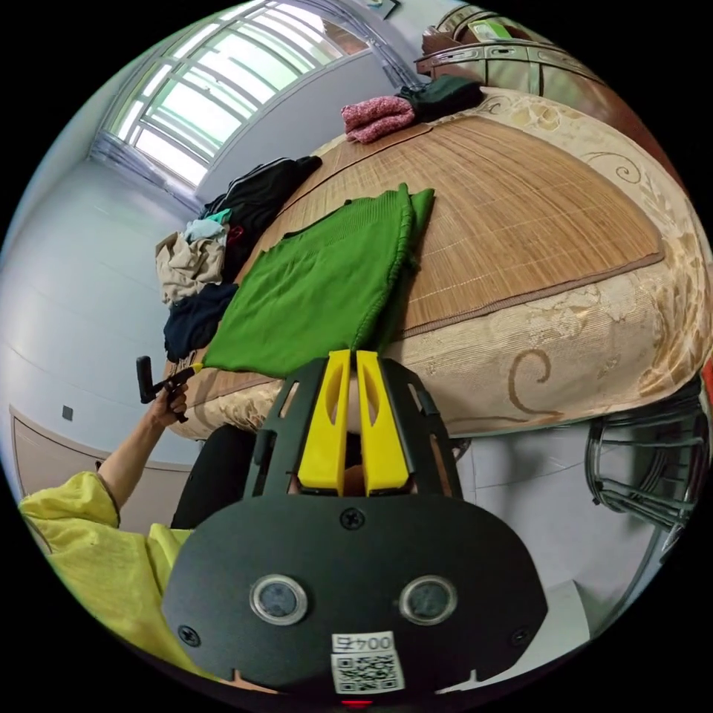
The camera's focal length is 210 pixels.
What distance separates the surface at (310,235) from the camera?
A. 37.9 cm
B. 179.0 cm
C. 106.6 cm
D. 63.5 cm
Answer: A. 37.9 cm
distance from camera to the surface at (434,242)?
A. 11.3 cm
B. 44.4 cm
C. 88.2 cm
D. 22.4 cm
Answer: D. 22.4 cm
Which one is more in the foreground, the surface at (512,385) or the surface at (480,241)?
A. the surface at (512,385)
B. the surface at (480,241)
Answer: A. the surface at (512,385)
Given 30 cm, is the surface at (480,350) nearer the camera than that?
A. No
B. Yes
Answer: B. Yes
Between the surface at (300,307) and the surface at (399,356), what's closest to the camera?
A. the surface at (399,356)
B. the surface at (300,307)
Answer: A. the surface at (399,356)
